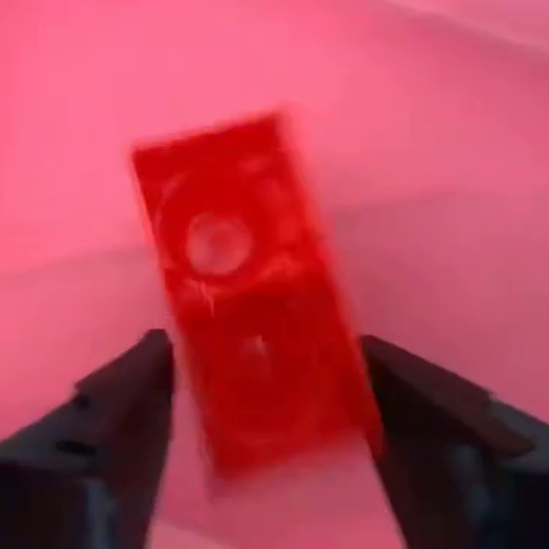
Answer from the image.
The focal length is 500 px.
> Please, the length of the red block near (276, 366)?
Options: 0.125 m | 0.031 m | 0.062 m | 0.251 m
0.062 m
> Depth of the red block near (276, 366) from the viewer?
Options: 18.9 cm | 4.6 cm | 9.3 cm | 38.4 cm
9.3 cm
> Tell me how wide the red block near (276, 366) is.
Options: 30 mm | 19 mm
30 mm
